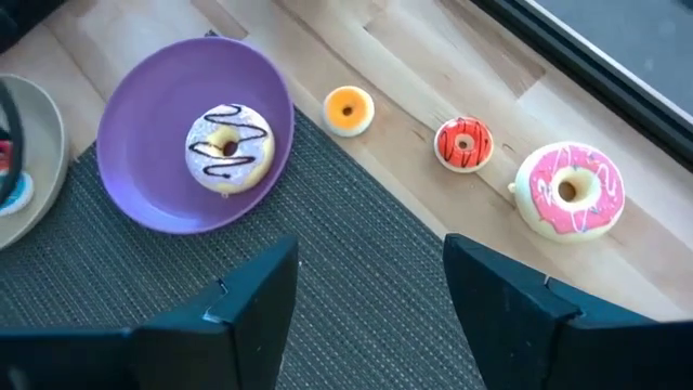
With zero at the image's left edge, would a horizontal ruler reading at the small orange donut at (348, 106) exceed one at the white-iced donut at (227, 169)? Return JSON. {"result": "yes"}
Which side of the small orange donut at (348, 106), left or right in the camera view, faces away from the white-iced donut at (227, 169)? Return JSON. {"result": "right"}
